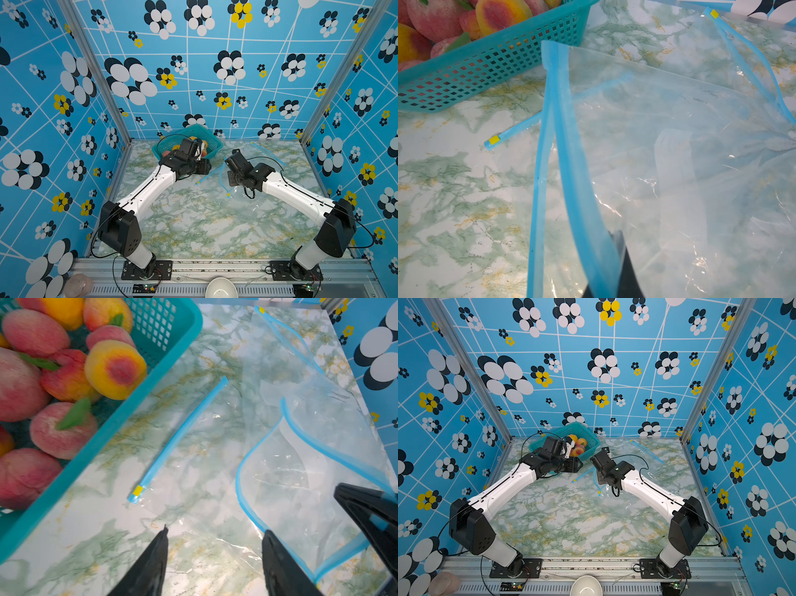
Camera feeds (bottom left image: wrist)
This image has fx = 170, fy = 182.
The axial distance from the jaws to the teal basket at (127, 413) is 119mm.
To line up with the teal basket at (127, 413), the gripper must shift left.
